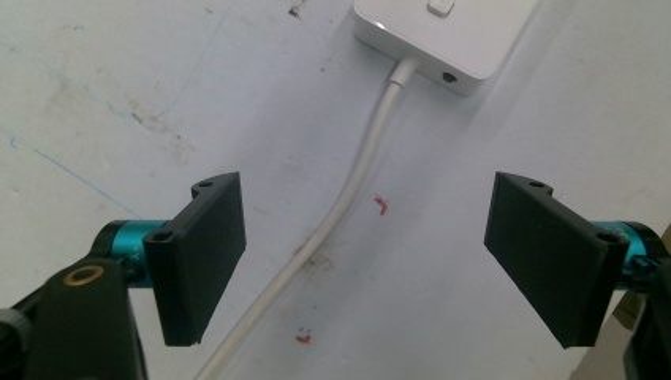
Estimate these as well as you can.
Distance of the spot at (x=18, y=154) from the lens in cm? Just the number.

24.0

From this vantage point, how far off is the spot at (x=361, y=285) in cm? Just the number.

21.2

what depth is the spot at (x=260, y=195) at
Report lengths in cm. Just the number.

22.0

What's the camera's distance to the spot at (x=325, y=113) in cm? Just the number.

21.7

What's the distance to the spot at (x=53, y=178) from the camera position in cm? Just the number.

23.7

